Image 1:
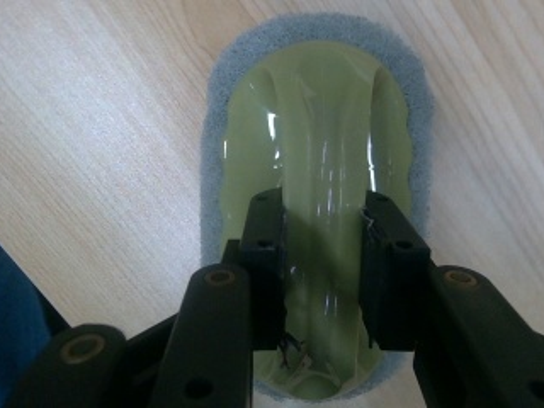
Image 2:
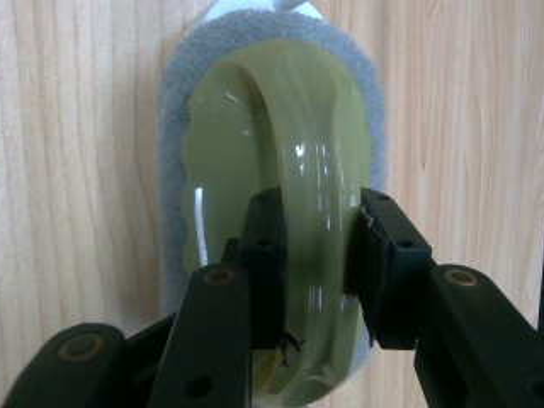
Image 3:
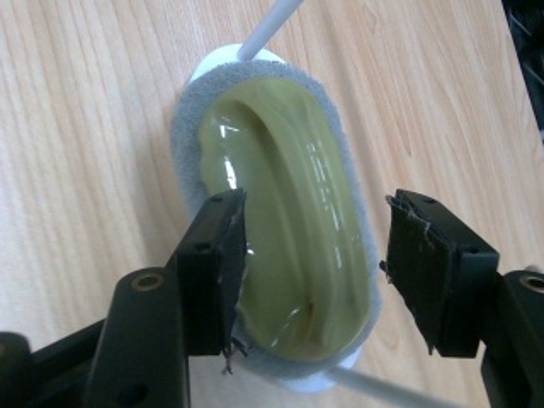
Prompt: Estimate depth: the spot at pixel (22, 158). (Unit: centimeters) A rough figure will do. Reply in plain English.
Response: About 15 centimeters from the camera.

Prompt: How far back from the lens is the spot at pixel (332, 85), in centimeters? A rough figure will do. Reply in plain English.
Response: Looks like 24 centimeters.

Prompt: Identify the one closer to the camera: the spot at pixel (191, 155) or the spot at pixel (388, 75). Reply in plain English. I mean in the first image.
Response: Should be the spot at pixel (388, 75).

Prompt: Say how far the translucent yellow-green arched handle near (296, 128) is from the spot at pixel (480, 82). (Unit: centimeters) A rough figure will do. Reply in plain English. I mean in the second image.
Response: Straight line: 23 centimeters.

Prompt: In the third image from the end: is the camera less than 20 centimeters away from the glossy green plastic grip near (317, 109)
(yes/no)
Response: Yes

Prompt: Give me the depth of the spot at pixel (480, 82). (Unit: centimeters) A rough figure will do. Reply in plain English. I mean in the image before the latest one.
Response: Somewhere near 26 centimeters.

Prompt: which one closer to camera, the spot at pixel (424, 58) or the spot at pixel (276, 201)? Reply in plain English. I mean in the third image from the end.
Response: It's the spot at pixel (276, 201).

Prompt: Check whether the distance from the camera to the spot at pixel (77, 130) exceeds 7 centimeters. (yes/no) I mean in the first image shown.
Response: Yes

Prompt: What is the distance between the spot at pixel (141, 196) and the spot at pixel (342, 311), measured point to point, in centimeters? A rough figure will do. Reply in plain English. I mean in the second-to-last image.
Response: They're about 9 centimeters apart.

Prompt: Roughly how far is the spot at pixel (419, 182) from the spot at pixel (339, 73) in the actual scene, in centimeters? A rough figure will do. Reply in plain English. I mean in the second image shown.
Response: approx 16 centimeters

